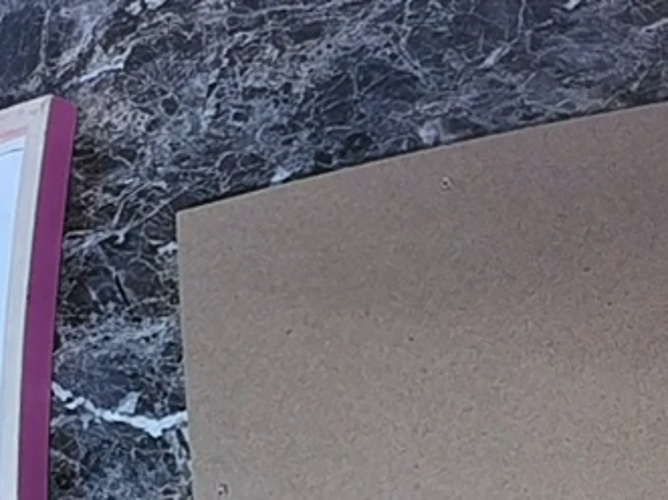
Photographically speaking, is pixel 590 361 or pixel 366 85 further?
pixel 366 85

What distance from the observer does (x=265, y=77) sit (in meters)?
0.281

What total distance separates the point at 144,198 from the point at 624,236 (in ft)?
0.643

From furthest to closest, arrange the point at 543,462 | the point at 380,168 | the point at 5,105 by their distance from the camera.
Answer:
the point at 5,105 → the point at 380,168 → the point at 543,462

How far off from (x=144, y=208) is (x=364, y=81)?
0.109 meters

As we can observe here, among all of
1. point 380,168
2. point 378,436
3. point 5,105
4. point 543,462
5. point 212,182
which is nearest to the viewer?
point 543,462

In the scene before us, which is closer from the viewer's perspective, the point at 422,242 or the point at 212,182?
the point at 422,242

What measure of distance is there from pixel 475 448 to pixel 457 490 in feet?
0.050

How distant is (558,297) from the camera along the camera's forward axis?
0.212 meters

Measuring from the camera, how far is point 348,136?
0.853 ft

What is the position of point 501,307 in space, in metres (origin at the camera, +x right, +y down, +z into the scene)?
(0.054, 0.018, 0.219)

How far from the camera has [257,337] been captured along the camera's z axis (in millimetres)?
252

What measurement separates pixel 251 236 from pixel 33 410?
13.0cm

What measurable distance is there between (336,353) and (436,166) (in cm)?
7.4

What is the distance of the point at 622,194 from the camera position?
21.0 cm

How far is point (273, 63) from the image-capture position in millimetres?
281

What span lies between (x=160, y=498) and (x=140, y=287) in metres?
0.089

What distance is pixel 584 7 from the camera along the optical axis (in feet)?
0.762

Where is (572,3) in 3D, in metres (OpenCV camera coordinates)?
(0.087, -0.092, 0.234)

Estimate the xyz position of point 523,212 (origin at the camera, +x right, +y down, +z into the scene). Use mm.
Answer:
(62, -13, 222)

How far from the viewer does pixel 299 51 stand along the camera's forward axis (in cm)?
27.7

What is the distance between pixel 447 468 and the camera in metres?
0.215

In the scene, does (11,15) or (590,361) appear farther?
(11,15)
